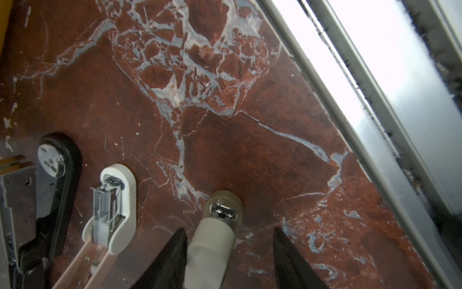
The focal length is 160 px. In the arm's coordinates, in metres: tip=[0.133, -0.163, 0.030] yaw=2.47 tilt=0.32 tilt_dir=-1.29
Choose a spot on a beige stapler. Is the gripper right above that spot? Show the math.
Beige stapler: pixel (219, 225)
Where the gripper would land: (229, 237)
Error right in the picture ≈ -0.004 m
Error up in the picture ≈ 0.011 m
Picture right, in the arm's axes = (cos(yaw), sin(yaw)) = (cos(2.47), sin(2.47)) = (-0.783, 0.622)
Picture up, in the arm's axes = (-sin(yaw), cos(yaw)) = (-0.622, -0.783)
Move = error right · picture right + error up · picture up = -0.004 · (-0.783, 0.622) + 0.011 · (-0.622, -0.783) = (-0.004, -0.011) m
New position = tip + move = (0.133, -0.163) + (-0.004, -0.011) = (0.129, -0.174) m
Distance to move = √((-0.004)² + (-0.011)²) = 0.012 m
Lined up (within 0.02 m)? 0.012 < 0.02, so yes
